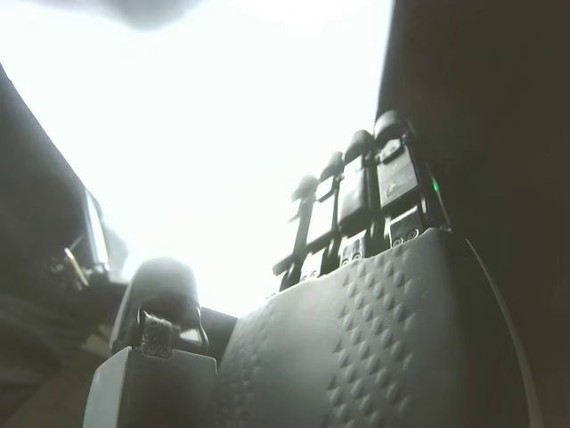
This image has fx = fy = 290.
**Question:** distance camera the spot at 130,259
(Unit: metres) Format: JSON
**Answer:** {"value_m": 0.697}

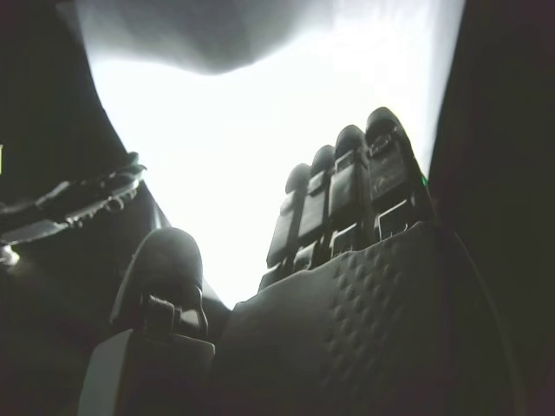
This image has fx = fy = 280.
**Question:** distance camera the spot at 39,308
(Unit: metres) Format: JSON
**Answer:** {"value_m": 0.783}

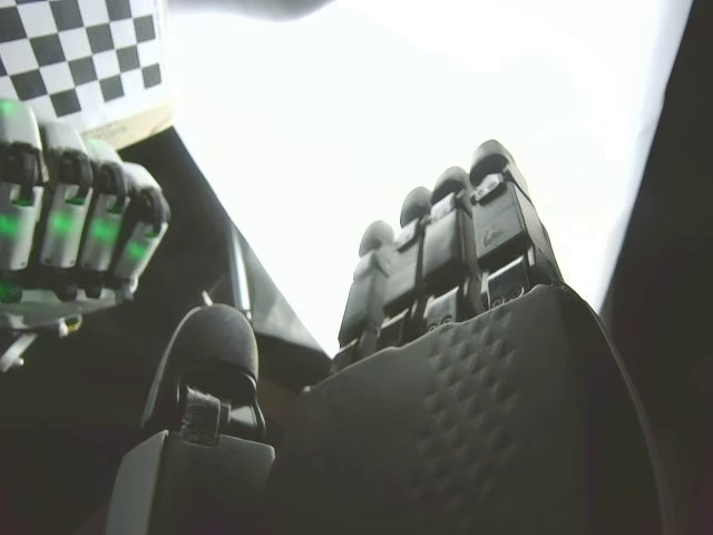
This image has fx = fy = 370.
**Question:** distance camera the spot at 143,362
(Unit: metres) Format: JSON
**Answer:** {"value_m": 0.860}

